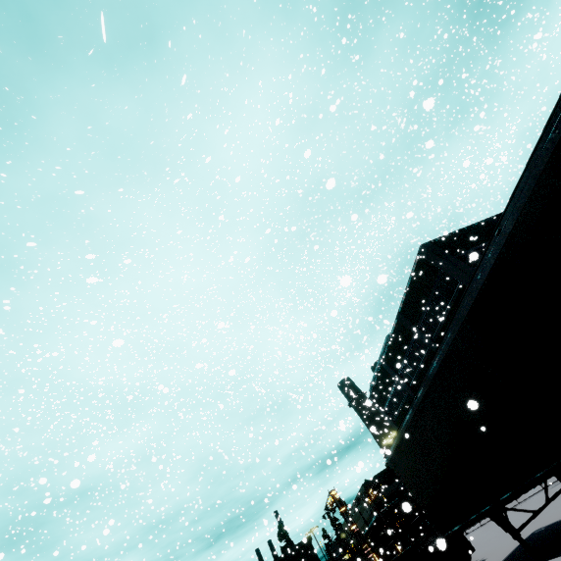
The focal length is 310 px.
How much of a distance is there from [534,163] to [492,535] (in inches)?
682

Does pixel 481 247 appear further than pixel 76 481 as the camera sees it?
Yes

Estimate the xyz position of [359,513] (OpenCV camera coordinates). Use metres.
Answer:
(15.48, 45.75, 61.16)

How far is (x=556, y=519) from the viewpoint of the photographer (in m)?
9.73

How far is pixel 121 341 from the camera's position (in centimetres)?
372

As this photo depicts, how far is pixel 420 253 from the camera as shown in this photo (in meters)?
26.8

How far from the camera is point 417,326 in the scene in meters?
29.5

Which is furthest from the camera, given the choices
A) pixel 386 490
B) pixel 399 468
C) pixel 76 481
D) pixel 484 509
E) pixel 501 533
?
pixel 386 490

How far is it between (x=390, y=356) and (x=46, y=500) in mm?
33715

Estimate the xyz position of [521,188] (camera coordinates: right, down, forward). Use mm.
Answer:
(3582, -1351, 4778)

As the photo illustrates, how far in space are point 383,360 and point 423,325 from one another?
28.9ft

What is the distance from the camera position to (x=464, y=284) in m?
24.3

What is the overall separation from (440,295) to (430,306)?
1780 mm

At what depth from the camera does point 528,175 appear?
15.2 ft

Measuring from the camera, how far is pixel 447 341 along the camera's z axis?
23.2 feet

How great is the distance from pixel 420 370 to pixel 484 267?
29.8 meters

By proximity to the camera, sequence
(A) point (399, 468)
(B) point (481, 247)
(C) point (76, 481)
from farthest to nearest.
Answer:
(B) point (481, 247), (A) point (399, 468), (C) point (76, 481)

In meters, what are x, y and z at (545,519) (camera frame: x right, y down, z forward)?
(8.94, 8.08, 10.68)

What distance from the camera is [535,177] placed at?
4.53 m

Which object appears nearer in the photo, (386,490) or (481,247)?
(481,247)

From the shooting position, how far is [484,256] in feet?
18.6

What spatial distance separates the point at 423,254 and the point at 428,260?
0.64 metres
